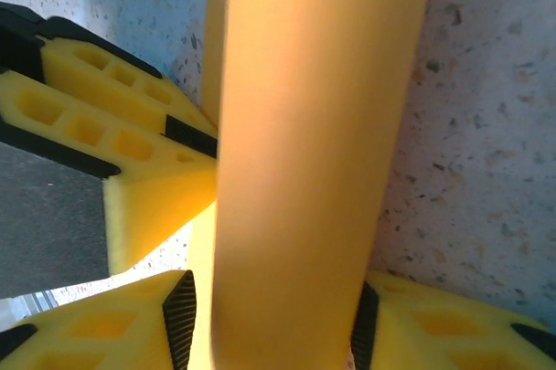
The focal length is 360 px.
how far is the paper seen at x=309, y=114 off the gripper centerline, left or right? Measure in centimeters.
0.6 right
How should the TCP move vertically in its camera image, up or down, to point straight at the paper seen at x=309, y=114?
up
